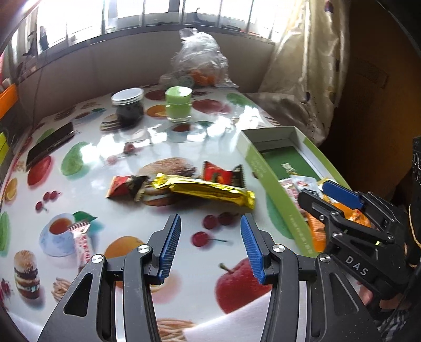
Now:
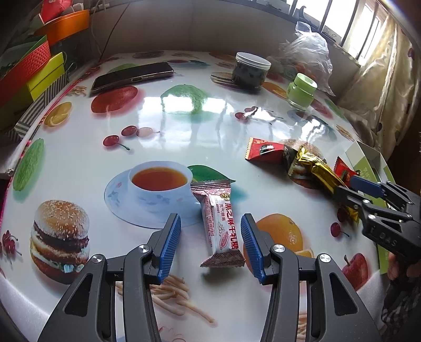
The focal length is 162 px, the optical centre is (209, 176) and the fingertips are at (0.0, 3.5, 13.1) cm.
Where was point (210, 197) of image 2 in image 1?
[74, 233]
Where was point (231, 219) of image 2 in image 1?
[85, 245]
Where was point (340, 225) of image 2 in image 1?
[209, 233]
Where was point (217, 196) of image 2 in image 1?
[78, 232]
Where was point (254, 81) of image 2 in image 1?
[134, 114]
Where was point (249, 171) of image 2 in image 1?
[108, 207]
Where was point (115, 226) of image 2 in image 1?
[46, 259]
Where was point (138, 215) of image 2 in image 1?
[53, 250]
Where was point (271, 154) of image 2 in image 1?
[120, 188]
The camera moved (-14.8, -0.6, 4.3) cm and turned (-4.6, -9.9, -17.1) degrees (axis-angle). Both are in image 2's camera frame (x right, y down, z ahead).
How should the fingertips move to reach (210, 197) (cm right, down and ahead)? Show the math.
Match in image 1: (74, 233)
Lens distortion: too large to triangulate
Depth by eye ≈ 12.2 cm
Right of the camera = (x − centre x) × depth ÷ focal length = (210 − 209) × 12.2 ÷ 162 = 0.1 cm
Down from the camera = (y − centre y) × depth ÷ focal length = (197 − 176) × 12.2 ÷ 162 = 1.6 cm
From the fingertips = (right, down, depth) − fingertips = (0.1, 1.6, 12.2) − (0.0, 3.5, 13.1) = (0.1, -1.9, -0.9) cm
Between the fingers? no
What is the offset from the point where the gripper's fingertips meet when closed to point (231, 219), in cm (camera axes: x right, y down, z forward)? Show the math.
Match in image 1: (85, 245)
Lens distortion: too large to triangulate
Depth by eye ≈ 11.7 cm
Right of the camera = (x − centre x) × depth ÷ focal length = (231 − 209) × 11.7 ÷ 162 = 1.6 cm
Down from the camera = (y − centre y) × depth ÷ focal length = (219 − 176) × 11.7 ÷ 162 = 3.1 cm
From the fingertips = (right, down, depth) − fingertips = (1.6, 3.1, 11.7) − (0.0, 3.5, 13.1) = (1.6, -0.4, -1.4) cm
Between the fingers? yes
